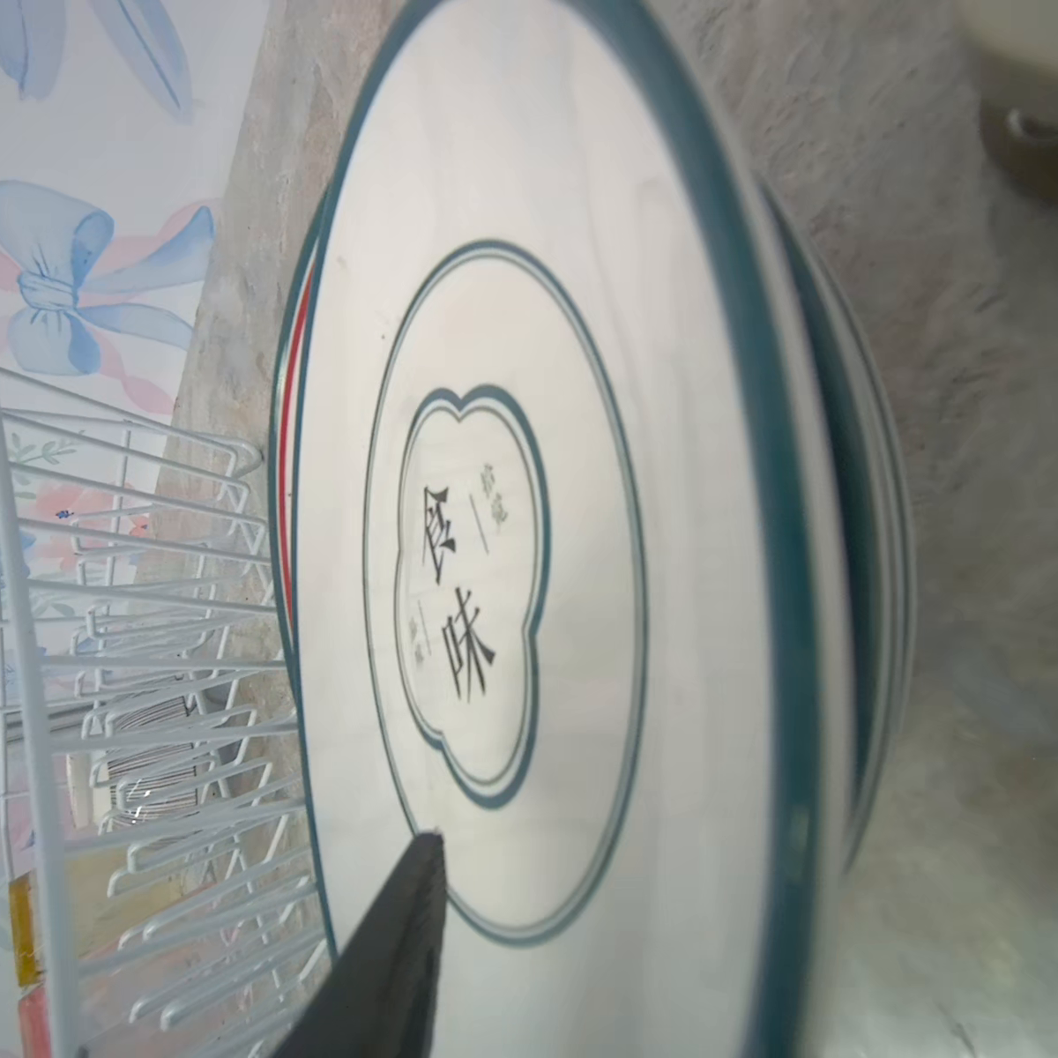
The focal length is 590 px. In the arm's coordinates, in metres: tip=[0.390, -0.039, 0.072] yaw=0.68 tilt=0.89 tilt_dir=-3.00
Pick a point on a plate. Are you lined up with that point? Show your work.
Plate: at (560, 560)
Going straight down, the gripper lands at: (583, 838)
Offset right in the picture ≈ -0.009 m
Offset up in the picture ≈ 0.043 m
Picture right, in the arm's axes = (cos(yaw), sin(yaw)) = (cos(0.68), sin(0.68)) = (0.778, 0.629)
Picture up, in the arm's axes = (-sin(yaw), cos(yaw)) = (-0.629, 0.778)
Move = offset right × picture right + offset up × picture up = -0.009 × (0.778, 0.629) + 0.043 × (-0.629, 0.778) = (-0.034, 0.028) m
New position = tip + move = (0.390, -0.039) + (-0.034, 0.028) = (0.356, -0.011) m
Length of the move = √((-0.034)² + 0.028²) = 0.044 m
Lined up (within 0.02 m)? 0.044 ≥ 0.02, so no
